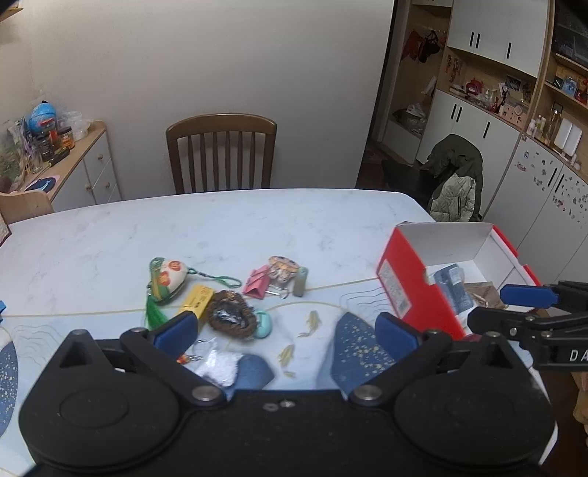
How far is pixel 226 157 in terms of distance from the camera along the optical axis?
1.113 metres

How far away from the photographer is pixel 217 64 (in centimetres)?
89.9

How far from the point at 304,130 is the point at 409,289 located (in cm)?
106.2

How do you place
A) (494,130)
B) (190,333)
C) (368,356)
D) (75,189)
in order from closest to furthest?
(190,333), (368,356), (75,189), (494,130)

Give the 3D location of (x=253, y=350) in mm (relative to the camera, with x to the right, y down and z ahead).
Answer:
(-47, 135, 348)

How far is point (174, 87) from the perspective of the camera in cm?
91.0

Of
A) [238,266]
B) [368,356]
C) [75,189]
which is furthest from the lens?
[75,189]

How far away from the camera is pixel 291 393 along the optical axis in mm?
61

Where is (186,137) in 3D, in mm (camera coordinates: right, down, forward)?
(-420, -465, 1007)

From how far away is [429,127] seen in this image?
7.147 feet

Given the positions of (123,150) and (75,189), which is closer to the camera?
(75,189)

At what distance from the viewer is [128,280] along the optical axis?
40.3 cm

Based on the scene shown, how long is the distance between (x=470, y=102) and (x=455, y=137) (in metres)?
0.780

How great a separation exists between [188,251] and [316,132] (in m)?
1.020

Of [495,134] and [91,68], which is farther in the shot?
[495,134]

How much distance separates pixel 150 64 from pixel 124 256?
0.876 m

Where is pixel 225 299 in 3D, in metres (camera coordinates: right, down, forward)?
(-0.087, 0.067, 0.368)

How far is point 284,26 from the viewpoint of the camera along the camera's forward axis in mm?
848

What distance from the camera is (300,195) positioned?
63.2 centimetres

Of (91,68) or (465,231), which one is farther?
(91,68)

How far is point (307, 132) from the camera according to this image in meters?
1.234

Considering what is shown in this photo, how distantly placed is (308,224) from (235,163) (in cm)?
73.9

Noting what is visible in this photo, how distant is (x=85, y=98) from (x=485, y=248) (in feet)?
4.802
